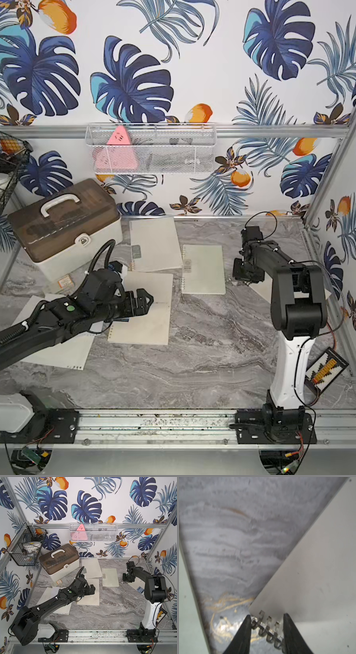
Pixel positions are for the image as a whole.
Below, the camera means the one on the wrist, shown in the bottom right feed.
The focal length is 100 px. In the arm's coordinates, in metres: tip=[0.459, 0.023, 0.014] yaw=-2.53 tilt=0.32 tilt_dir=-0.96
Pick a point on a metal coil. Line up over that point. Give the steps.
Metal coil: pixel (269, 627)
Where the gripper would land: (269, 616)
Gap right in the image ~ 0.000 m
Gap up in the image ~ -0.009 m
Image right, in the arm's axes = (cos(yaw), sin(yaw)) = (cos(-2.53), sin(-2.53)) = (-0.819, -0.574)
Image up, in the arm's axes = (-sin(yaw), cos(yaw)) = (0.574, -0.819)
Move = gap right * image right + gap up * image up = 0.000 * (-0.819, -0.574) + (-0.009) * (0.574, -0.819) = (-0.005, 0.007) m
Goal = tip + move = (0.459, 0.023) + (-0.005, 0.007) = (0.454, 0.030) m
Length of the move = sqrt((-0.005)**2 + 0.007**2) = 0.009 m
Lined up to begin with (within 0.02 m)? 0.009 < 0.02, so yes
